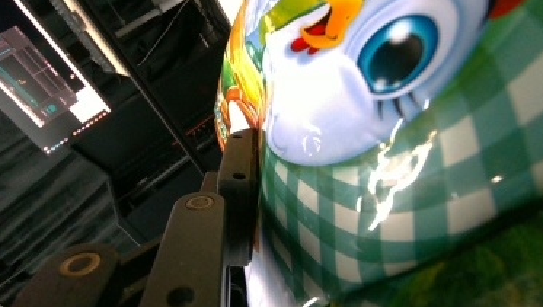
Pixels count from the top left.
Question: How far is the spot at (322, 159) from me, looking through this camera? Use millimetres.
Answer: Approximately 69 millimetres.

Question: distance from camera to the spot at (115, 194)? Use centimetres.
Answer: Its depth is about 179 centimetres.

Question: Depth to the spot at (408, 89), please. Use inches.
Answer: Somewhere near 2 inches.

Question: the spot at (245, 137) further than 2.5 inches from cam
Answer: Yes

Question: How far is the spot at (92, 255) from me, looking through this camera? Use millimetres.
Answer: I'd estimate 66 millimetres.

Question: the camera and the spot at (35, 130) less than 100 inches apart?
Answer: Yes

